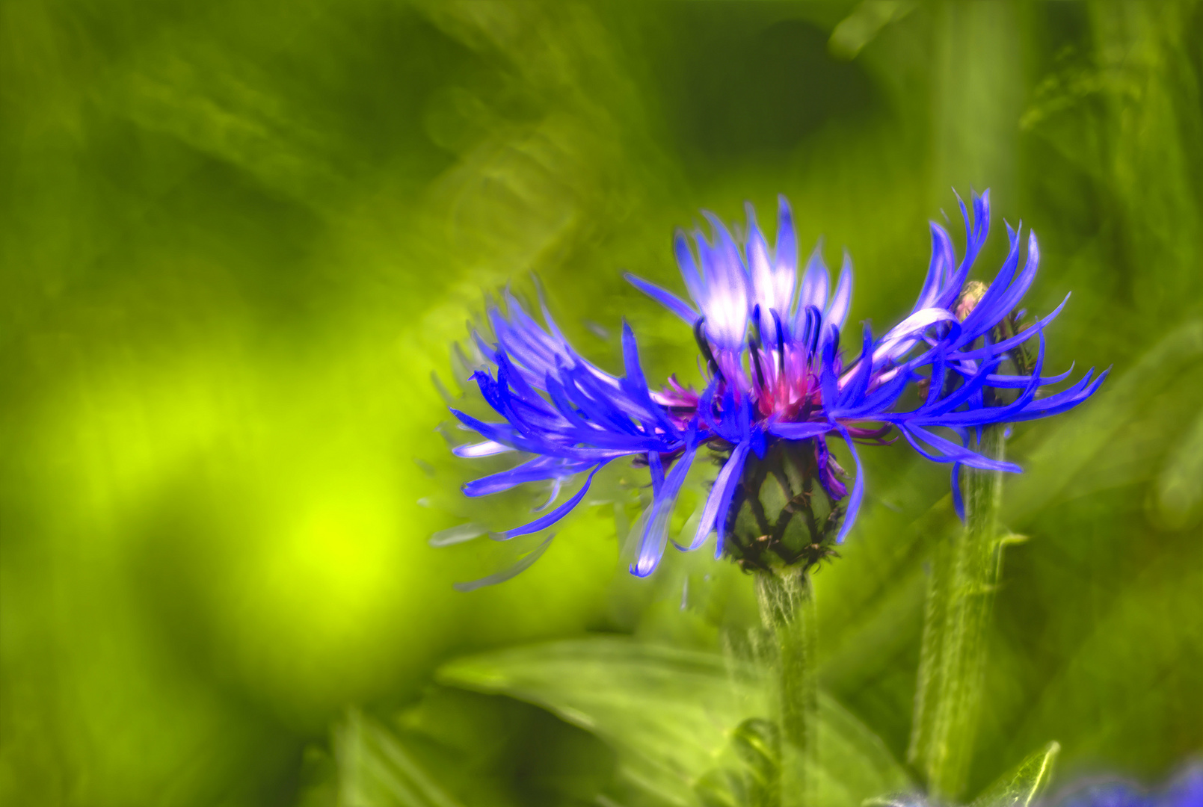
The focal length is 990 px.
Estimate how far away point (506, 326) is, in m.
0.120
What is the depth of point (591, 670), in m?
0.133
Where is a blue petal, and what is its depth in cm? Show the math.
Location: (662, 515)
Endpoints: (639, 576), (689, 443)
Size in pixels = √((689 − 639)² + (576 − 443)²) = 142 px
Physical size ≈ 1.4 cm
Distance = focal length × physical size / size in pixels = 990 × 1.4 / 142 = 9.8 cm
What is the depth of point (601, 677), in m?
0.132
